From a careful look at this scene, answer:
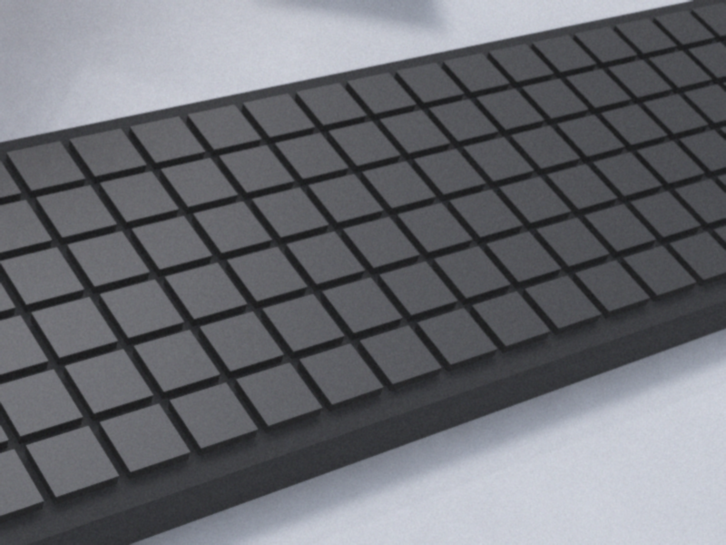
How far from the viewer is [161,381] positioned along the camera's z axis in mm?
404

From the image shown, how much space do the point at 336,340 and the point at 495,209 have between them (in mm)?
79

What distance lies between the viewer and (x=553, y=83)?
0.54 meters

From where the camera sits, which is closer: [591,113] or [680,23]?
[591,113]

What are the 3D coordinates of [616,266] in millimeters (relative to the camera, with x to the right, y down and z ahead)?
(74, -2, 478)

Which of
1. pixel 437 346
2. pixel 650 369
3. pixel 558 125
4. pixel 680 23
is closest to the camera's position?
pixel 437 346

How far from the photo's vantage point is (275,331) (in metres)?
0.43

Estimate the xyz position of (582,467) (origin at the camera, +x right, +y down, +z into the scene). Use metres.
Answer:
(0.059, 0.052, 0.441)

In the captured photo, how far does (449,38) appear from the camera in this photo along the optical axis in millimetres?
570

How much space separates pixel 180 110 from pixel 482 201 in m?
0.09

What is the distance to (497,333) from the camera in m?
0.45

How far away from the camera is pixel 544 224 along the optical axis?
48.8 cm

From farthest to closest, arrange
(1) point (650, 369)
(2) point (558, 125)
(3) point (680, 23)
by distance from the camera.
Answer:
1. (3) point (680, 23)
2. (2) point (558, 125)
3. (1) point (650, 369)

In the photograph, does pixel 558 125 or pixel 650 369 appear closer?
pixel 650 369

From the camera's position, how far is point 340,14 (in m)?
0.56

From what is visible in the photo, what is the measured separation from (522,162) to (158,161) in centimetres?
11.4

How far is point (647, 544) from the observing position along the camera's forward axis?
42.7 cm

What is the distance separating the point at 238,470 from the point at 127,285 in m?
0.06

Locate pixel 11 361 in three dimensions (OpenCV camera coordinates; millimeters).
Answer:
(-85, 22, 396)

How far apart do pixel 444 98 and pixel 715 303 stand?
4.20 inches

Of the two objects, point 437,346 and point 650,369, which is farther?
point 650,369

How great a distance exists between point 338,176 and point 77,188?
0.08 meters

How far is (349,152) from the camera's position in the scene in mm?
485
